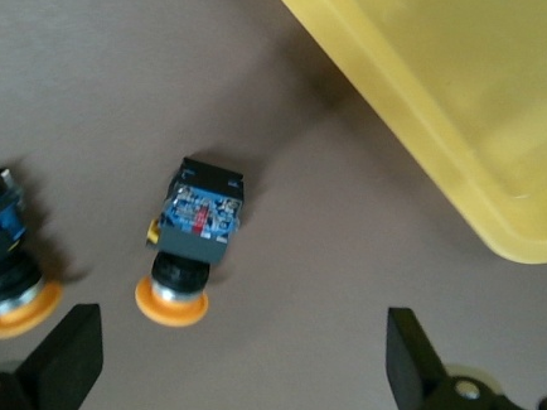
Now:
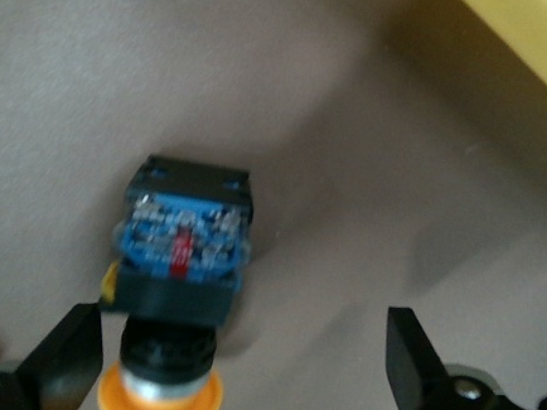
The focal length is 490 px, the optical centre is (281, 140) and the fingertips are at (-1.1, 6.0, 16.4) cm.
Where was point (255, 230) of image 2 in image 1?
[243, 211]
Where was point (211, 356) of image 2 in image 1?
[206, 279]
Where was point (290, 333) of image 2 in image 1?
[254, 273]
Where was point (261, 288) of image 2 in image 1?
[239, 244]
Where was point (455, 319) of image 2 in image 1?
[358, 280]
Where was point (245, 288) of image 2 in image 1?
[231, 243]
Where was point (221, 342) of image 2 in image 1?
[212, 272]
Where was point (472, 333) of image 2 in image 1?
[365, 289]
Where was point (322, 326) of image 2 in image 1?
[274, 272]
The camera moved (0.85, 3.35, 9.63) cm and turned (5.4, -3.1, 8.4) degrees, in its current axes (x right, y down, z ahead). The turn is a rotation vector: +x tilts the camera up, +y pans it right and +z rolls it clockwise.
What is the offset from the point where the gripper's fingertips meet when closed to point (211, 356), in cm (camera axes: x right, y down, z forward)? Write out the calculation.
Match in image 1: (206, 279)
Lens distortion: small
Corrected for the turn = (206, 279) rotated by (-5.4, 3.1, -8.4) degrees = (256, 337)
Shift in x = 256 - 211 = 45 px
Pixels from centre = 256 - 281 = -25 px
Depth = (focal length · move right - pixels from centre · move ahead) / shift = (490 · 0.85 - (-25) · 9.63) / 45 = (416.5 - (-240.75)) / 45 = 657.25 / 45 = 14.6 cm
Right of the camera = (x - centre x) · depth / focal length = (211 - 281) · 14.6 / 490 = -2.1 cm
Down from the camera = (y - centre y) · depth / focal length = (356 - 140) · 14.6 / 490 = 6.4 cm
Offset = (right, down, depth) - fingertips = (-2.1, 6.4, 14.6) - (-1.1, 6.0, 16.4) = (-1.0, 0.4, -1.8) cm
Between the fingers? yes
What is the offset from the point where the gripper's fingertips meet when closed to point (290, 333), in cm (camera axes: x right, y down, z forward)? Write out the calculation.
Match in image 1: (254, 273)
Lens distortion: small, but there's too little parallax to triangulate reliably
Depth ≈ 17.4 cm
Right of the camera = (x - centre x) · depth / focal length = (290 - 281) · 17.4 / 490 = 0.3 cm
Down from the camera = (y - centre y) · depth / focal length = (333 - 140) · 17.4 / 490 = 6.9 cm
Offset = (right, down, depth) - fingertips = (0.3, 6.9, 17.4) - (-1.1, 6.0, 16.4) = (1.4, 0.9, 1.0) cm
Between the fingers? maybe
